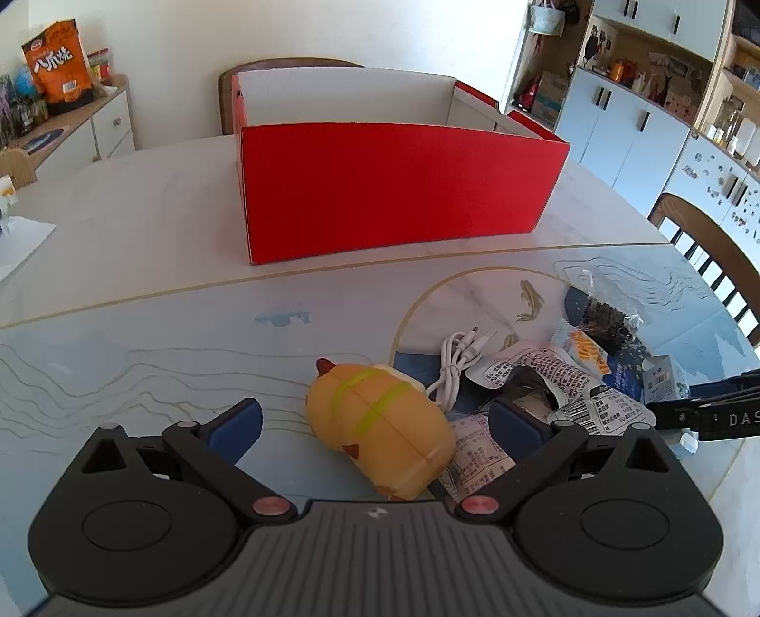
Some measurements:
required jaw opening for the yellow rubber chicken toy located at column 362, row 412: 4cm
